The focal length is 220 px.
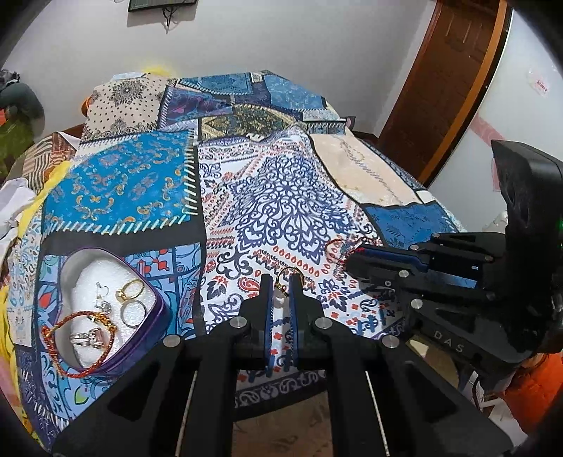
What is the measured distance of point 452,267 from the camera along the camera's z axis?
121 millimetres

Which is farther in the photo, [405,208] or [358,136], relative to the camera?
[358,136]

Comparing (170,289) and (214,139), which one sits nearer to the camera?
(170,289)

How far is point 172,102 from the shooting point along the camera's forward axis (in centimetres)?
45.4

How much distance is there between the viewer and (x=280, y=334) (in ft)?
0.39

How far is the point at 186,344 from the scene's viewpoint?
66mm

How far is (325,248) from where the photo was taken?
0.553ft

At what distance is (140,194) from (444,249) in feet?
0.98

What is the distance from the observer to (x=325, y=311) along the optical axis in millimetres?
134

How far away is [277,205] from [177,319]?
0.12 metres

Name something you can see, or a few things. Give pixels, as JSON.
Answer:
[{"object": "red-and-gold braided bracelet", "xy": [70, 337]}, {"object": "small gold ring", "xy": [285, 277]}]

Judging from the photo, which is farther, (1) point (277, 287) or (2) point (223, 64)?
(2) point (223, 64)

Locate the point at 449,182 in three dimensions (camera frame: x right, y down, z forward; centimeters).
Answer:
(94.0, -24.9, 93.4)

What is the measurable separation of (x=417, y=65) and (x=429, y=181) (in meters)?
1.30

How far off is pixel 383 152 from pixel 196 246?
226.6 cm

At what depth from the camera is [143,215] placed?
0.643ft

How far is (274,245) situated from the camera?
0.16m

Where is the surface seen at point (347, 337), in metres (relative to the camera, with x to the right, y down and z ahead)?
(0.024, 0.041, 0.069)
